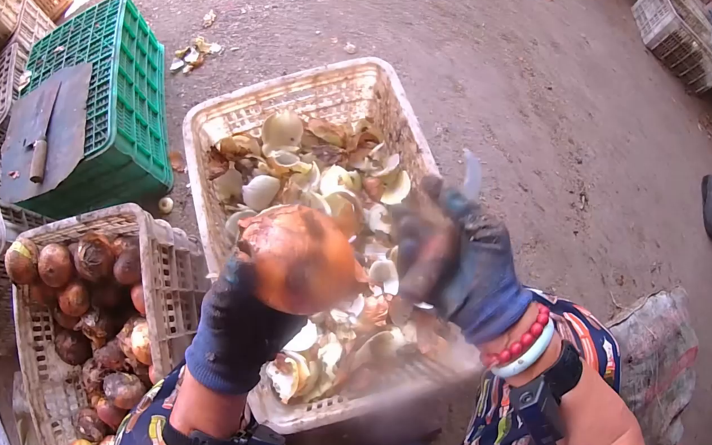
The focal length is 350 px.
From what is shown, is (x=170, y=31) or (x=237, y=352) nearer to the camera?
(x=237, y=352)

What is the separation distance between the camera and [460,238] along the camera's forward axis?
309mm

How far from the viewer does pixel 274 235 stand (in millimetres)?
232

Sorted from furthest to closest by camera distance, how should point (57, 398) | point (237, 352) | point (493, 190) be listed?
point (493, 190), point (57, 398), point (237, 352)

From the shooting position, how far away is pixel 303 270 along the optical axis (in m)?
0.226

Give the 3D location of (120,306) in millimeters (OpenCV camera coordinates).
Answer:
(-446, 151, 534)

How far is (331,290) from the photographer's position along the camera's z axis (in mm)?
241

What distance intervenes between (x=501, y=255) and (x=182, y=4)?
1.203m

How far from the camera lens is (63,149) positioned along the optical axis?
48.2 cm

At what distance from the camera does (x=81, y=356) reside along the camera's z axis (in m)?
0.497

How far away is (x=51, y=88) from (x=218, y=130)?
460mm

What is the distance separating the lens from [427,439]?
0.669 metres

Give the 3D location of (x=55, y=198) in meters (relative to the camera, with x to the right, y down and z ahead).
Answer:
(-0.635, -0.070, 0.532)

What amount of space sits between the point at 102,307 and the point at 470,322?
2.059 ft

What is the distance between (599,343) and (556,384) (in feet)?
0.364

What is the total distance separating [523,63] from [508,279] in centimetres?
97.9

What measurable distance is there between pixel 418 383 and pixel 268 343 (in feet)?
0.893

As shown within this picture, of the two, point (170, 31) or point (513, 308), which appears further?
point (170, 31)

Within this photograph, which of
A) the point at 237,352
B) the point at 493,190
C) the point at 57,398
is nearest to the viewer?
the point at 237,352

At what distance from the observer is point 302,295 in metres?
0.226

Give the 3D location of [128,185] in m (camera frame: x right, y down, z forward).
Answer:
(-0.528, -0.099, 0.687)

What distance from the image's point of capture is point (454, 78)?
35.11 inches
